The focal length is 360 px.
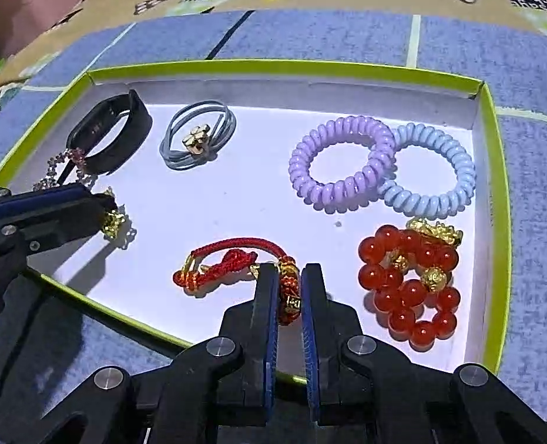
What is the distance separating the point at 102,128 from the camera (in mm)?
232

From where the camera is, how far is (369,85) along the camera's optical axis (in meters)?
0.18

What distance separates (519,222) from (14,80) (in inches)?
30.87

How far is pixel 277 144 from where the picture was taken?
0.19 m

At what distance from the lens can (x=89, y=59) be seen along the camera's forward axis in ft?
1.09

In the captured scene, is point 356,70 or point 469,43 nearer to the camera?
point 356,70

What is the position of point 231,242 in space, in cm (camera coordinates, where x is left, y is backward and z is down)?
(1.8, -16.0, 0.9)

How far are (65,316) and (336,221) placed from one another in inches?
5.62

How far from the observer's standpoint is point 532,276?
0.404 feet

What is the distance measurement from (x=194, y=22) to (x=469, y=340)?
1.154ft

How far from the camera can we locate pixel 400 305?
11.8cm

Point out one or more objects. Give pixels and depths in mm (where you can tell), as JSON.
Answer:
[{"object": "red cord bracelet", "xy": [224, 261]}, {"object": "green-rimmed white tray", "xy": [495, 202], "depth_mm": 123}, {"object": "flower", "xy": [195, 137], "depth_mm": 190}, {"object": "red bead bracelet", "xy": [409, 290]}, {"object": "black watch band", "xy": [110, 134]}]

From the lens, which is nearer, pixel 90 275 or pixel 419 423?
pixel 419 423

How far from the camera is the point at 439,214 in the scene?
0.484ft

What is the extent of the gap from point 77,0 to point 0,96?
53.4 cm

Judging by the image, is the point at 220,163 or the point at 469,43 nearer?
the point at 220,163

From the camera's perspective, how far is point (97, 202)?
0.528 ft

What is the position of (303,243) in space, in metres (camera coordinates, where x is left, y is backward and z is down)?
(-0.013, -0.157, 0.009)
